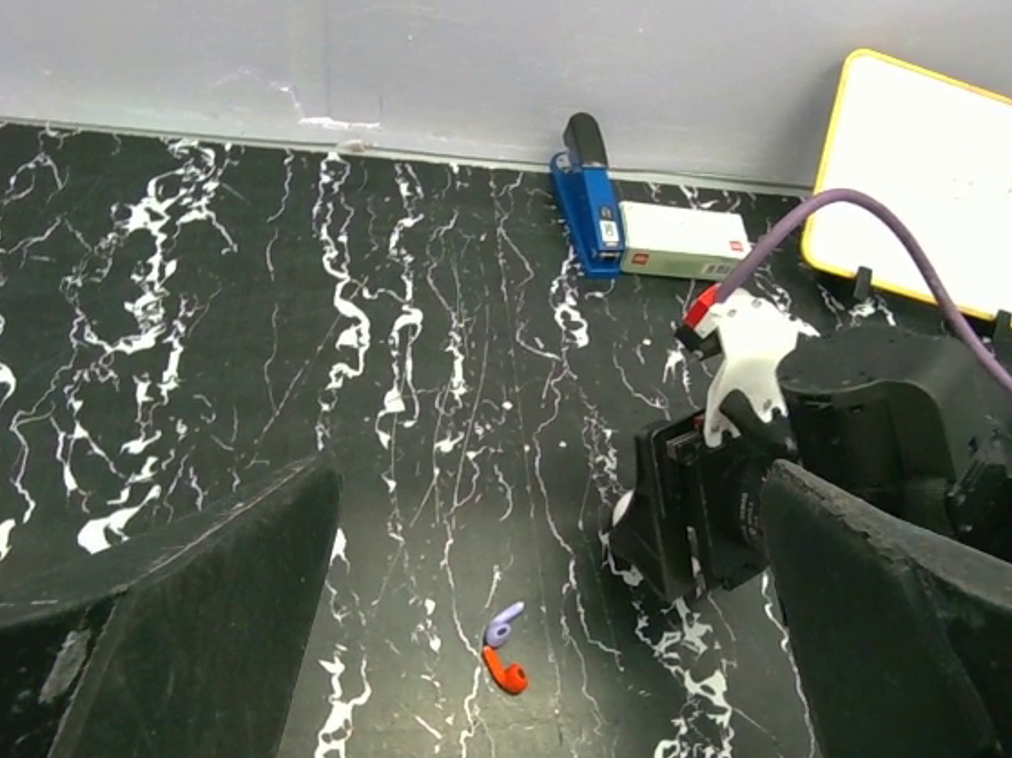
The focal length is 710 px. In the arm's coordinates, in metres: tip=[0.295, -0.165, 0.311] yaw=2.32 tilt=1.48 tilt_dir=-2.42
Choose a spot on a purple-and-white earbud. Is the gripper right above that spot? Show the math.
Purple-and-white earbud: pixel (499, 630)
Going straight down, the gripper lands at: (414, 719)
Gap right in the picture ≈ 0.043 m
Gap up in the picture ≈ 0.049 m
Picture right, in the arm's axes = (cos(yaw), sin(yaw)) = (cos(2.32), sin(2.32)) = (-0.681, 0.732)
Picture up, in the arm's axes = (-sin(yaw), cos(yaw)) = (-0.732, -0.681)
Move = gap right × picture right + gap up × picture up = 0.043 × (-0.681, 0.732) + 0.049 × (-0.732, -0.681) = (-0.065, -0.002) m
New position = tip + move = (0.295, -0.165) + (-0.065, -0.002) = (0.230, -0.167) m
Distance to move = √((-0.065)² + (-0.002)²) = 0.065 m
Lined up (within 0.02 m)? 0.065 ≥ 0.02, so no
